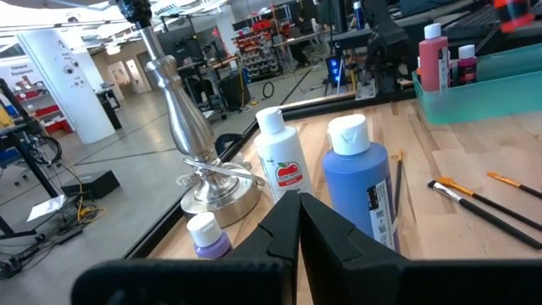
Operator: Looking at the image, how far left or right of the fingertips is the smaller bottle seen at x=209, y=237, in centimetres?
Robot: That's 8.1 cm to the left.
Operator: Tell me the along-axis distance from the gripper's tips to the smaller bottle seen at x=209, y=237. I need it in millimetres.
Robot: 157 mm in the pointing direction.
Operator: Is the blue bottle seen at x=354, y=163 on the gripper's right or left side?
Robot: I'm going with right.
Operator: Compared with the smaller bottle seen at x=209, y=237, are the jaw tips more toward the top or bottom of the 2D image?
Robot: The jaw tips are closer to the top edge than the smaller bottle seen at x=209, y=237.
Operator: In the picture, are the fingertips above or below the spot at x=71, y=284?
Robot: In the picture, the fingertips are above the spot at x=71, y=284.
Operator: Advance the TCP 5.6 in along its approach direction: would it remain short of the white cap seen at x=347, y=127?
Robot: no
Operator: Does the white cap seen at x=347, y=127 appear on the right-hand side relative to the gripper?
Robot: yes
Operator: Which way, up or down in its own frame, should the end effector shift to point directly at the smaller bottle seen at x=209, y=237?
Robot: Move the gripper down.
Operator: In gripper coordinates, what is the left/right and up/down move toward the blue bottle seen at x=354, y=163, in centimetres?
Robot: You'd move 5.2 cm to the right and 2.3 cm down.
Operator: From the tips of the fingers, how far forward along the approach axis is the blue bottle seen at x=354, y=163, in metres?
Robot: 0.099 m in the pointing direction.
